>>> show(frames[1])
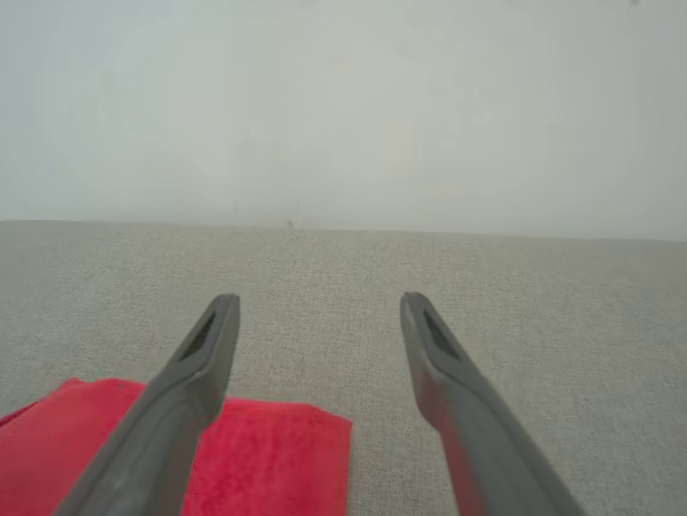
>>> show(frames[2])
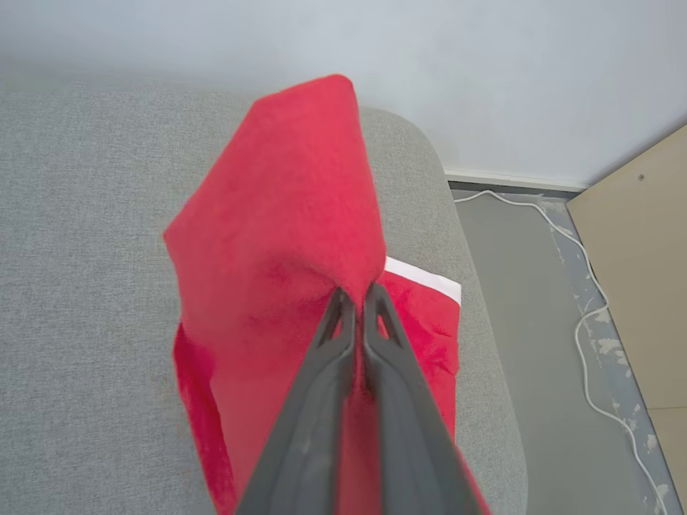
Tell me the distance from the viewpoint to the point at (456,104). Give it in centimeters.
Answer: approx. 59.5 cm
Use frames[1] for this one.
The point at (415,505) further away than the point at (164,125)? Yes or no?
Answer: no
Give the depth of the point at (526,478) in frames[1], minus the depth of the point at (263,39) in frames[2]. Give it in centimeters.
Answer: -39.9 cm
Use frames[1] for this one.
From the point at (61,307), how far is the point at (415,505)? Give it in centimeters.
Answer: approx. 32.1 cm
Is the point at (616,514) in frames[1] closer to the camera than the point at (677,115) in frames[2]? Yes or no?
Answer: yes
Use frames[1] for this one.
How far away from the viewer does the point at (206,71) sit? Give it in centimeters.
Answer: approx. 52.0 cm
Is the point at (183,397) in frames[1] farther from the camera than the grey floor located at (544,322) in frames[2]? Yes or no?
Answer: no
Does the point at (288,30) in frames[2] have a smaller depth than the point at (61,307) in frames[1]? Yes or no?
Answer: no
